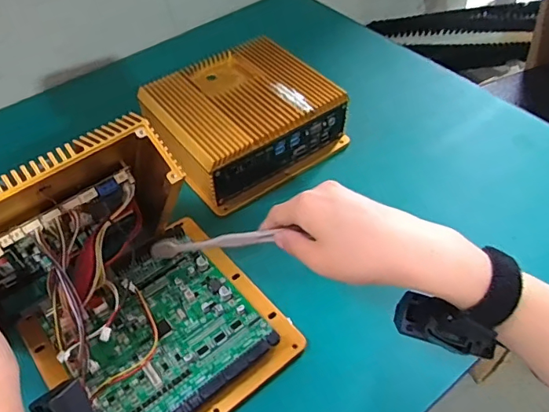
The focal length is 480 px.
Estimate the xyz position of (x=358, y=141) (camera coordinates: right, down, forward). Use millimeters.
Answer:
(99, -76, 574)

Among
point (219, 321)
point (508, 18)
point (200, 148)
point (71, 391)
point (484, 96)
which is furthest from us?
point (508, 18)

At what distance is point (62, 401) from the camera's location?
1.015 feet

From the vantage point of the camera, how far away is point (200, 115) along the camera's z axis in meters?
0.512

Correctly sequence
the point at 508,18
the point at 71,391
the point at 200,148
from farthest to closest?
the point at 508,18 → the point at 200,148 → the point at 71,391

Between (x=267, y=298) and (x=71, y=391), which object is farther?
(x=267, y=298)

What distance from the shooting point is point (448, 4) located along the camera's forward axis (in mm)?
1190

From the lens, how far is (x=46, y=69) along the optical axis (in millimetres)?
626

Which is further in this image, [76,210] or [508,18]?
[508,18]

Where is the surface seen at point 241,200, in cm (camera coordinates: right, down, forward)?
(-3.5, -0.5, 50.9)

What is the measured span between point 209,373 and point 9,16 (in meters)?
0.486

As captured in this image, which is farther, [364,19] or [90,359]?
[364,19]

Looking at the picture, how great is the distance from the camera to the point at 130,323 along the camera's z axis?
405 mm

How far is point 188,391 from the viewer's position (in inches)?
14.59

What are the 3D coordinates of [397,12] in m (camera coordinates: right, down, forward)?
(0.273, -0.429, 1.080)

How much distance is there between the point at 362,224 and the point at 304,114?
0.216 meters

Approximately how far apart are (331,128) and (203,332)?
0.272 meters

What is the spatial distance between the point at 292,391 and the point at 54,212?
236mm

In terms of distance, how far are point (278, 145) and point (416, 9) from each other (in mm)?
793

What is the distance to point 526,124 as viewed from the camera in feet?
1.933

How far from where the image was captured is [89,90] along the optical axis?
0.654 m

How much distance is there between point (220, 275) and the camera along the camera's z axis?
43.7cm

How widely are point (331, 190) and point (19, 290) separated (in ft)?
1.018
